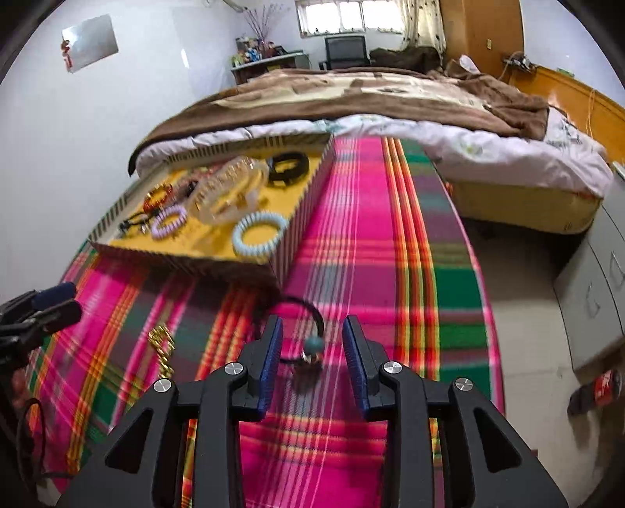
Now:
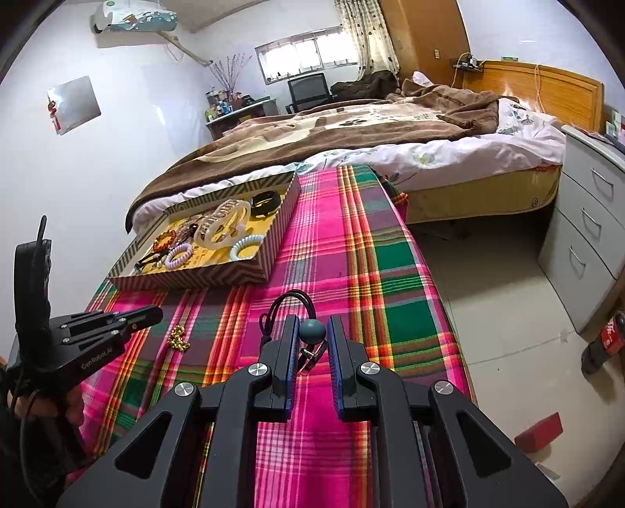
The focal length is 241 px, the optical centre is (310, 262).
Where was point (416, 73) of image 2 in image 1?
[464, 57]
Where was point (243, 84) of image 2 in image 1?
[277, 35]
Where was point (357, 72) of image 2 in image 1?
[400, 43]
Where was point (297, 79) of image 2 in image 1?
[336, 37]
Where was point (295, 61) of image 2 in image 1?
[336, 20]
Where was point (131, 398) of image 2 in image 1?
[101, 410]
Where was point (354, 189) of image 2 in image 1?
[405, 172]
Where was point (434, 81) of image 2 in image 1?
[481, 70]
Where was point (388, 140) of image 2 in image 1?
[432, 117]
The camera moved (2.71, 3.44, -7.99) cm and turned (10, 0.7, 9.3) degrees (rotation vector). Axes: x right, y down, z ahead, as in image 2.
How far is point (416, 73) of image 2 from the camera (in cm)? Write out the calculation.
In image 1: (464, 57)
Lens distortion: too large to triangulate
Depth by eye ≈ 138.4 cm
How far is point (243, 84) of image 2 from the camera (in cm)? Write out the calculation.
In image 1: (277, 35)
Lens distortion: too large to triangulate
Depth by eye ≈ 222.6 cm
